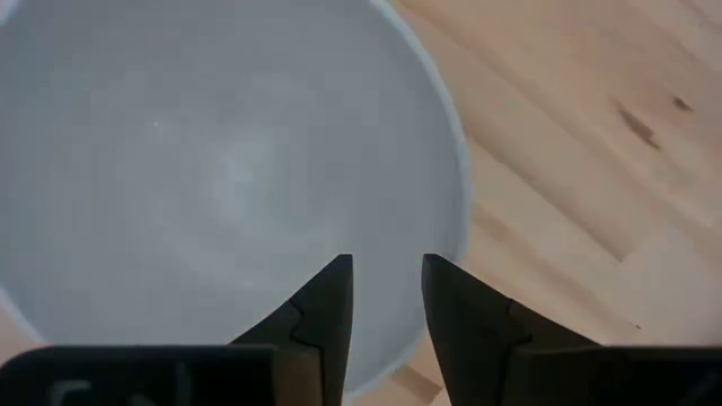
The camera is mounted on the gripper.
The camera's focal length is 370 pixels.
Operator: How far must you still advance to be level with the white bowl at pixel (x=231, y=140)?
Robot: approx. 7.5 cm
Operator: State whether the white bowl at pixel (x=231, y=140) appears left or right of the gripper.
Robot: left
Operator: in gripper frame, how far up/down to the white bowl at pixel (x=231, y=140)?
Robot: up: 2.4 cm
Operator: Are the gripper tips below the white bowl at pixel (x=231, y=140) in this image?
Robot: yes
